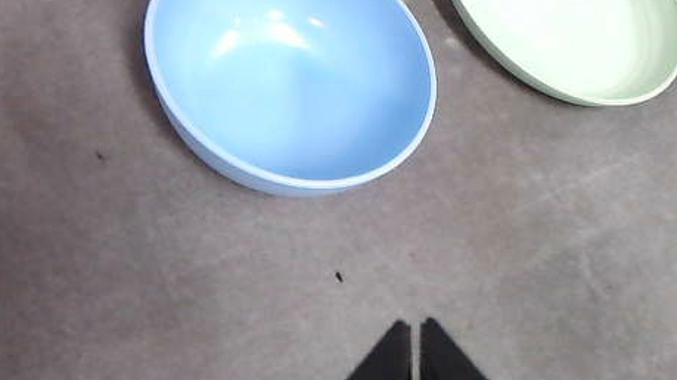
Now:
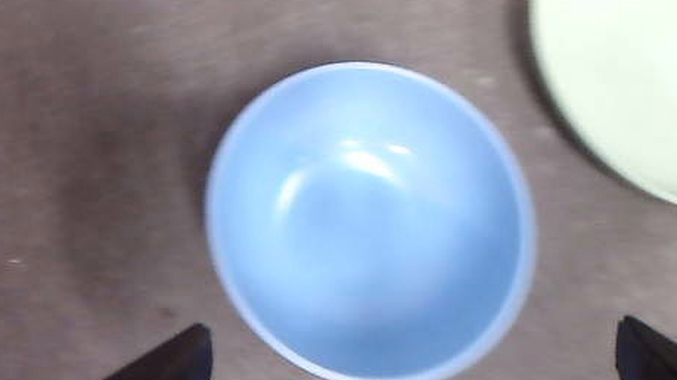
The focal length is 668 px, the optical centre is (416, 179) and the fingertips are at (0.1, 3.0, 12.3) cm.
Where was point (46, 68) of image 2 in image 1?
out of view
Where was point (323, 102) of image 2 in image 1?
out of view
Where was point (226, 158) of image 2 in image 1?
out of view
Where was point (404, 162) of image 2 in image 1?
[321, 36]
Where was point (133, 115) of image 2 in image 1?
out of view
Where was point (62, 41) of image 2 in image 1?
out of view
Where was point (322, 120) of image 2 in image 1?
out of view
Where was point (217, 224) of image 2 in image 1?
[151, 45]
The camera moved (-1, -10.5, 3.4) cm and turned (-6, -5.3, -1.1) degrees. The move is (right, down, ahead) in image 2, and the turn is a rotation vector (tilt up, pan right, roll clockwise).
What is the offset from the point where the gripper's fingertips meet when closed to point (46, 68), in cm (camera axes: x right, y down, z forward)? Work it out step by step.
In image 1: out of view, so can't triangulate
Estimated depth: about 30.3 cm
Right of the camera: about -16.6 cm
Down from the camera: about -5.0 cm
From the fingertips = (right, down, depth) - fingertips = (-16.6, -5.0, 30.3) - (0.1, 3.0, 12.3) = (-16.7, -8.0, 18.0) cm
Would closing now pinch that exact spot? no
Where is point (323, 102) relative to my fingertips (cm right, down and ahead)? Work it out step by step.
In image 1: out of view, so can't triangulate
Estimated depth: about 30.0 cm
Right of the camera = (x - centre x) * depth / focal length = (323 - 416) * 30.0 / 668 = -4.2 cm
Down from the camera = (y - centre y) * depth / focal length = (102 - 179) * 30.0 / 668 = -3.5 cm
From the fingertips = (right, down, depth) - fingertips = (-4.2, -3.5, 30.0) - (0.1, 3.0, 12.3) = (-4.3, -6.5, 17.7) cm
Would closing now pinch that exact spot? no
